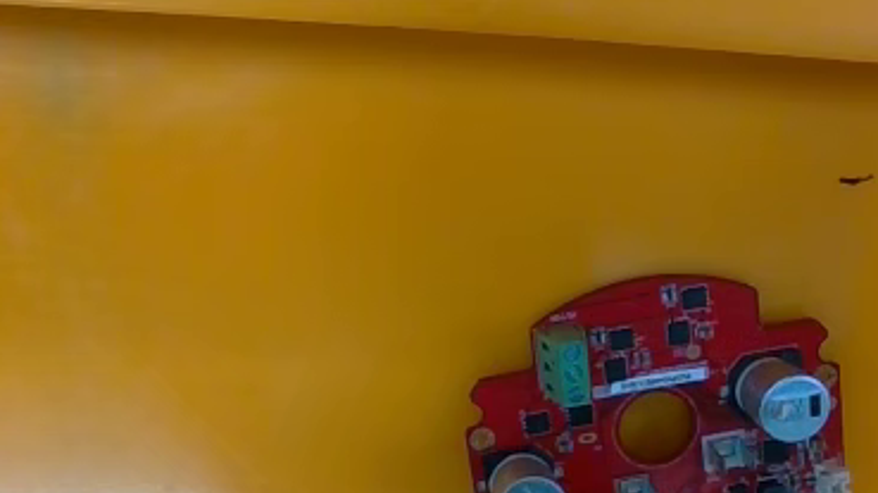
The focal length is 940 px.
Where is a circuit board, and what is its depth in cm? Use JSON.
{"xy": [567, 460], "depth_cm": 22.6}
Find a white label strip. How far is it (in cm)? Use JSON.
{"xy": [686, 370], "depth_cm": 22.1}
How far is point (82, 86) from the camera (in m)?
0.197
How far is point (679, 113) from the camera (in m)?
0.205
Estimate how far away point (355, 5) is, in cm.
13.1
